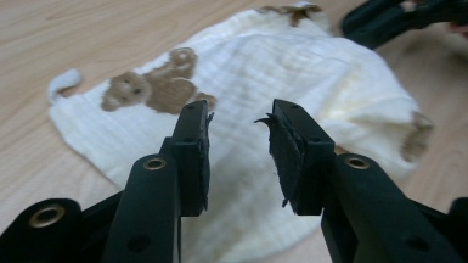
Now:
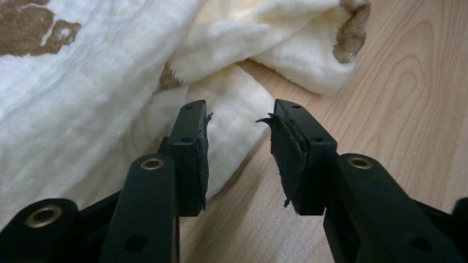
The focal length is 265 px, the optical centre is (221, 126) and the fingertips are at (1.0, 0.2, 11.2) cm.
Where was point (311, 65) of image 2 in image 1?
[381, 157]
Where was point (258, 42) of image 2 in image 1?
[347, 135]
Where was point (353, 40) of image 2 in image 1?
[417, 147]
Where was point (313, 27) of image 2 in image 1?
[386, 130]
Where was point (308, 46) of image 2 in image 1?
[380, 144]
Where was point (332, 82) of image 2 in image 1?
[396, 172]
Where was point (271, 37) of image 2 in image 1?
[356, 133]
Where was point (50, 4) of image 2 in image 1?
[193, 78]
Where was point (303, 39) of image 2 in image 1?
[377, 138]
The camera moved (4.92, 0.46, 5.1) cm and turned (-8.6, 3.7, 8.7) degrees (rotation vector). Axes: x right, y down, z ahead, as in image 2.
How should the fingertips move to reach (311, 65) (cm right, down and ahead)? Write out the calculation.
Match in image 1: (381, 157)
Lens distortion: small
Without the rotation = (381, 157) rotated by (8.6, -3.7, -8.7) degrees = (358, 94)
Shift in x = 358 - 311 = 47 px
Pixels from centre = 358 - 221 = 137 px
Depth = (focal length × move right - pixels from centre × move ahead) / shift = (265 × 4.92 - 137 × 5.1) / 47 = (1303.8 - 698.7) / 47 = 605.1 / 47 = 12.9 cm
Right of the camera = (x - centre x) × depth / focal length = (311 - 221) × 12.9 / 265 = 4.4 cm
Down from the camera = (y - centre y) × depth / focal length = (65 - 126) × 12.9 / 265 = -3.0 cm
Offset = (right, down, depth) - fingertips = (4.4, -3.0, 12.9) - (1.0, 0.2, 11.2) = (3.4, -3.2, 1.7) cm
Between the fingers? no
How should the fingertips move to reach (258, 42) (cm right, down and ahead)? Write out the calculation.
Match in image 1: (347, 135)
Lens distortion: small
Without the rotation = (347, 135) rotated by (8.6, -3.7, -8.7) degrees = (325, 78)
Shift in x = 325 - 258 = 67 px
Pixels from centre = 325 - 221 = 104 px
Depth = (focal length × move right - pixels from centre × move ahead) / shift = (265 × 4.92 - 104 × 5.1) / 67 = (1303.8 - 530.4) / 67 = 773.4 / 67 = 11.5 cm
Right of the camera = (x - centre x) × depth / focal length = (258 - 221) × 11.5 / 265 = 1.6 cm
Down from the camera = (y - centre y) × depth / focal length = (42 - 126) × 11.5 / 265 = -3.6 cm
Offset = (right, down, depth) - fingertips = (1.6, -3.6, 11.5) - (1.0, 0.2, 11.2) = (0.6, -3.8, 0.3) cm
Between the fingers? no
